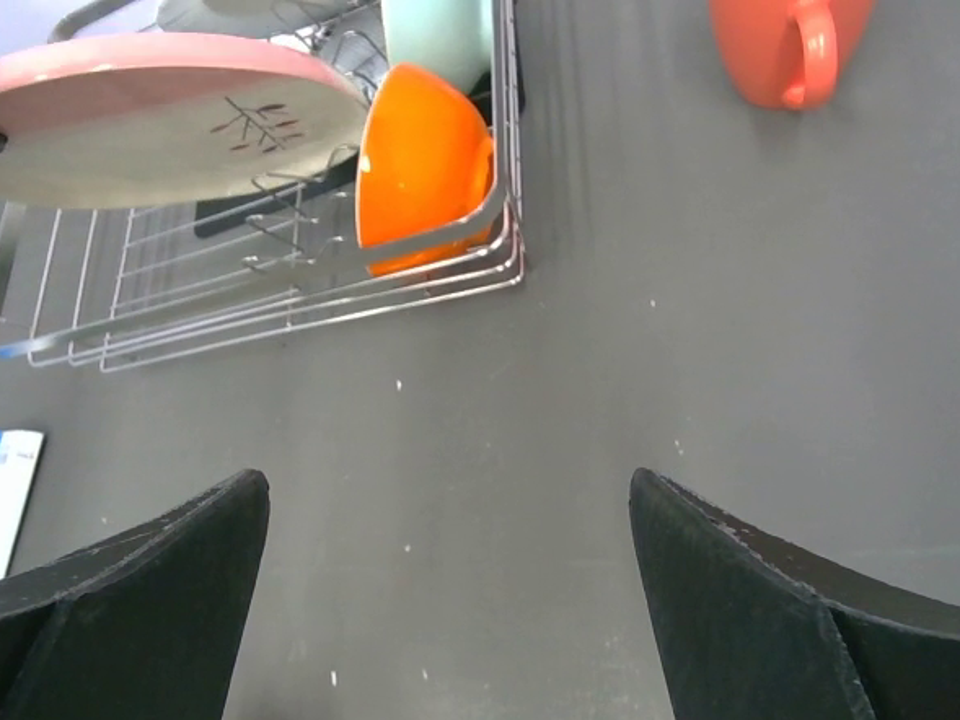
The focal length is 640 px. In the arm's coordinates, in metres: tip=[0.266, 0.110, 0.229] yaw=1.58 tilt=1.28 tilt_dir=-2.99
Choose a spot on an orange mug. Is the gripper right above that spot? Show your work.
Orange mug: at (773, 46)
Spot straight below the gripper: (628, 573)
Error right in the picture ~ 0.110 m
Error up in the picture ~ 0.245 m
Picture right, in the arm's axes = (cos(yaw), sin(yaw)) = (cos(1.58), sin(1.58)) = (-0.009, 1.000)
Picture up, in the arm's axes = (-sin(yaw), cos(yaw)) = (-1.000, -0.009)
Move = error right * picture right + error up * picture up = 0.110 * (-0.009, 1.000) + 0.245 * (-1.000, -0.009) = (-0.246, 0.108) m
New position = tip + move = (0.266, 0.110) + (-0.246, 0.108) = (0.020, 0.218) m
Length of the move = sqrt((-0.246)**2 + 0.108**2) = 0.269 m
Lined up (within 0.02 m)? 0.269 >= 0.02, so no
